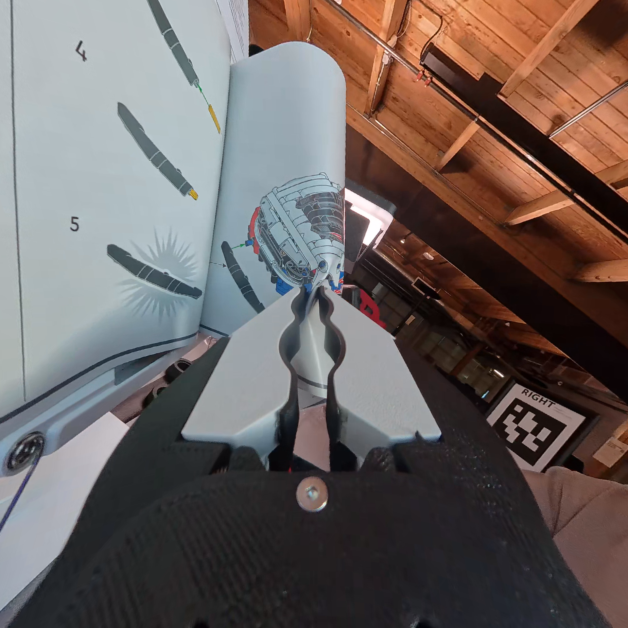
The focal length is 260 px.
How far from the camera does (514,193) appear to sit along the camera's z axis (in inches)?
136.17

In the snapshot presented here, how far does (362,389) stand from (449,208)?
445.1 cm

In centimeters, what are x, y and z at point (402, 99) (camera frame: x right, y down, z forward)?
(113.7, -274.6, 337.5)

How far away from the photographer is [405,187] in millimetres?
3808

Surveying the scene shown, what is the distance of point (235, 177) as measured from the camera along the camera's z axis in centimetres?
17.4

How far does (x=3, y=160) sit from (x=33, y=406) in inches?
2.99

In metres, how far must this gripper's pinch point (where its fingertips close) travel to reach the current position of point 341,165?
0.080

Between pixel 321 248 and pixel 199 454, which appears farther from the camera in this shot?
pixel 321 248

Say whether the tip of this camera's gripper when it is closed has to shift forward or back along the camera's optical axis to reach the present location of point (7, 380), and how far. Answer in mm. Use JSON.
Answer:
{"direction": "back", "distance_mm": 72}

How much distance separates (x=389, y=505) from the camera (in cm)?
4.9

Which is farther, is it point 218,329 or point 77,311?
point 218,329

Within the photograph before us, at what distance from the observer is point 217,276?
0.627 feet

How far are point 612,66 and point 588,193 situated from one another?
2.876ft

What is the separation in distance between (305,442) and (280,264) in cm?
45.7

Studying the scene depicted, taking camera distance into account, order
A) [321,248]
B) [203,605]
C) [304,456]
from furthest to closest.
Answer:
[304,456] → [321,248] → [203,605]

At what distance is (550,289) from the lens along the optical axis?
378.1cm

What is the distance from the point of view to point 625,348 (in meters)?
3.676

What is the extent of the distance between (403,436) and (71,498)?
0.293 m

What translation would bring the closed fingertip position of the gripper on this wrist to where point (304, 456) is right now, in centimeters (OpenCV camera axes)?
(-1.7, 27.4, 32.8)

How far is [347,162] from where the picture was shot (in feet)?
12.955

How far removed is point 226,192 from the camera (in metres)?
0.178

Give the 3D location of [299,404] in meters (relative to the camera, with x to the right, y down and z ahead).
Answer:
(-0.010, 0.059, 0.172)

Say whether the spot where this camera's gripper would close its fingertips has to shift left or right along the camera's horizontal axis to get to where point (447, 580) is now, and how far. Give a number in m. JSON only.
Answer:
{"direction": "right", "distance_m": 0.021}

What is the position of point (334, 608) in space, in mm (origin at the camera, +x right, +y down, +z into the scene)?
(3, 42, 38)

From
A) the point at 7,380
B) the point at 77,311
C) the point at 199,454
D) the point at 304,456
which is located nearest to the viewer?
the point at 199,454

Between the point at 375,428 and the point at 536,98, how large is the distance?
3.606 meters

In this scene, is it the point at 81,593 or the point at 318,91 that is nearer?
the point at 81,593
